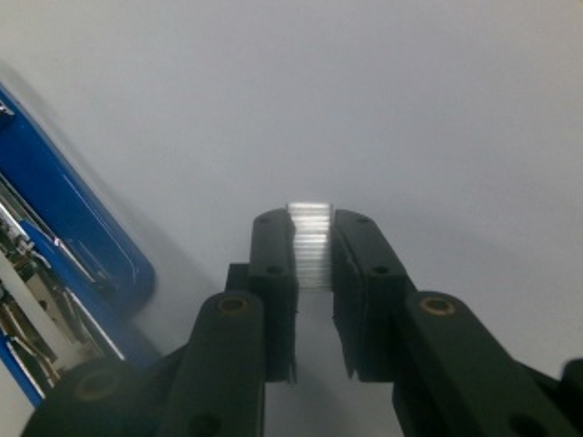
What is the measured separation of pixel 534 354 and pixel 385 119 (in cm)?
8.9

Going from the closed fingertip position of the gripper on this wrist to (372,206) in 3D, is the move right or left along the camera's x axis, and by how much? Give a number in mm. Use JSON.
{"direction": "right", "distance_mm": 23}

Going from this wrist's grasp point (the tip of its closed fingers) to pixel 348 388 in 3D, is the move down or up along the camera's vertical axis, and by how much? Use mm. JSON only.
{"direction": "down", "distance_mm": 45}

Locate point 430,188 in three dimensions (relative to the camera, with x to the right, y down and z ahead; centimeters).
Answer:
(4.7, -1.0, 13.7)

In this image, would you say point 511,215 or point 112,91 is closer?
point 511,215

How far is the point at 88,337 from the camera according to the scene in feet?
0.311

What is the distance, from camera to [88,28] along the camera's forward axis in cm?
16.5

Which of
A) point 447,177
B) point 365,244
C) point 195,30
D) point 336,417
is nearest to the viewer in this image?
point 365,244

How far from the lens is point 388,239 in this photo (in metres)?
0.132

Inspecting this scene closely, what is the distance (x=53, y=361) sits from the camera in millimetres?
94

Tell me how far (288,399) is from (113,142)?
11.1cm

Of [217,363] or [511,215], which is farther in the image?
[511,215]

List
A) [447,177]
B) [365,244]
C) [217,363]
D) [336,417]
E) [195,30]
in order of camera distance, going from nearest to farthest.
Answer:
1. [217,363]
2. [365,244]
3. [336,417]
4. [447,177]
5. [195,30]

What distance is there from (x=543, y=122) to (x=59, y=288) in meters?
0.163

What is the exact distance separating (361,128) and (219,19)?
7.7 centimetres

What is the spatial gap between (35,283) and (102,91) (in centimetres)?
8.8

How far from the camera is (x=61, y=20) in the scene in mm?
167

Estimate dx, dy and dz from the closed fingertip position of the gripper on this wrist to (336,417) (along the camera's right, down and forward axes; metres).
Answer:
(0.009, 0.053, 0.005)

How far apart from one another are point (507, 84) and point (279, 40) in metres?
0.087

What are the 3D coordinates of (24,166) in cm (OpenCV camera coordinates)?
(-9.3, -1.8, 13.4)

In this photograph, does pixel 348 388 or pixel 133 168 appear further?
pixel 133 168

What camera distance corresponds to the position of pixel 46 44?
0.164 meters

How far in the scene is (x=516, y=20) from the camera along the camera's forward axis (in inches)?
6.08

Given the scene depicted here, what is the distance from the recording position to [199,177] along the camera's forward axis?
0.142 meters

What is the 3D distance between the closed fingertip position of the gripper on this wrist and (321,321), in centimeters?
3.0

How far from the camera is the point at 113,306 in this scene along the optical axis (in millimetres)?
119

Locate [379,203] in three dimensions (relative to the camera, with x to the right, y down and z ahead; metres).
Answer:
(0.030, -0.005, 0.136)
